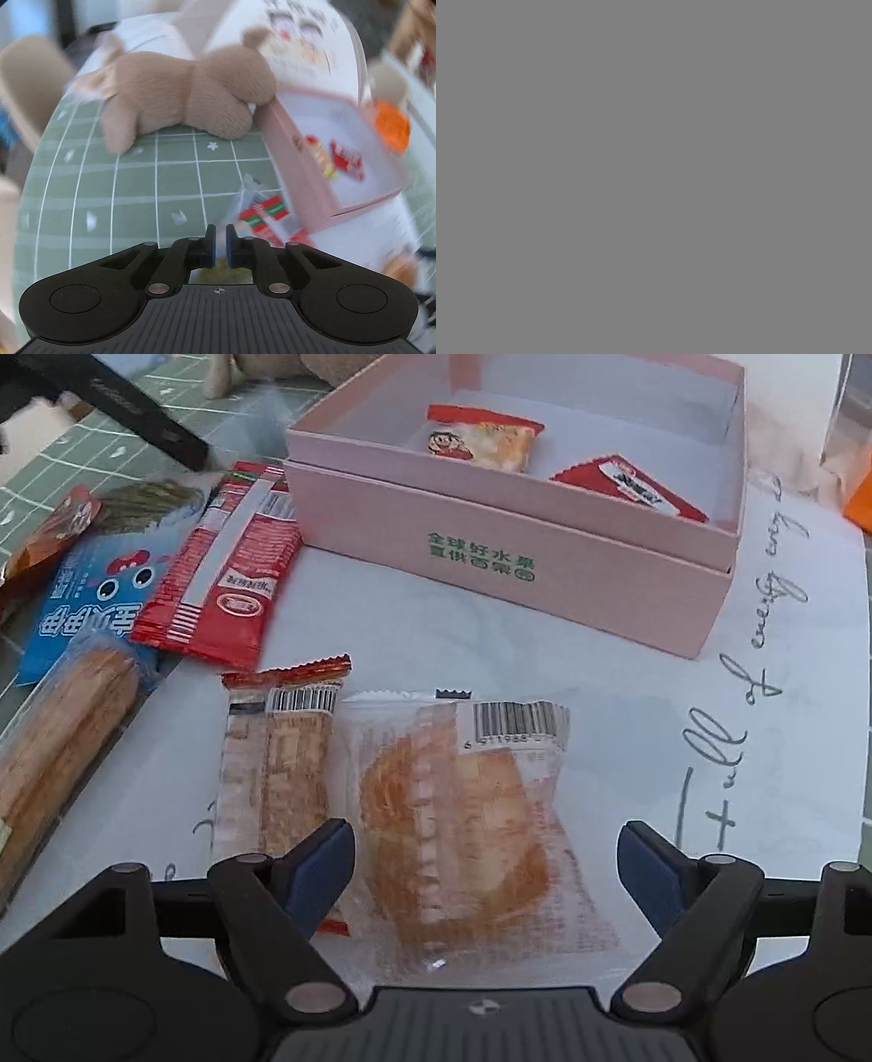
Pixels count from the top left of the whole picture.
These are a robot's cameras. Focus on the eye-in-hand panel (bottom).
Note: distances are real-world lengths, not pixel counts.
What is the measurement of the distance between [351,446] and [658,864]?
19.7 centimetres

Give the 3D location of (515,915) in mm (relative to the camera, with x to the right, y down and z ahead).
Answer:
(19, 51, 132)

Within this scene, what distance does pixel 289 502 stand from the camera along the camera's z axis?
0.961ft

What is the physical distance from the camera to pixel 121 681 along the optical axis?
0.225 metres

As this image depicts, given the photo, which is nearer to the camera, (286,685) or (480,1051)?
(480,1051)

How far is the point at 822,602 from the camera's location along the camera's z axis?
25.2cm

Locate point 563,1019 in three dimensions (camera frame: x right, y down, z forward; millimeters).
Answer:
(13, 33, 53)

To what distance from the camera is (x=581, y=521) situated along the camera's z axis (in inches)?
8.10

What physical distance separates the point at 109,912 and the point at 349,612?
0.656ft

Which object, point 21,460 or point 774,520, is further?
point 21,460

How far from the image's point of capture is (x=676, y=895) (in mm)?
92

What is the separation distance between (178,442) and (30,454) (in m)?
0.991

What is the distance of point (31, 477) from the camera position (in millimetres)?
381

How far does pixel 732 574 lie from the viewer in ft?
0.641

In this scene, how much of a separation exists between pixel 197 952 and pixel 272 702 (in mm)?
95

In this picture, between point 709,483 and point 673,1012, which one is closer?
point 673,1012

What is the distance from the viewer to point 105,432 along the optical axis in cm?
40.6
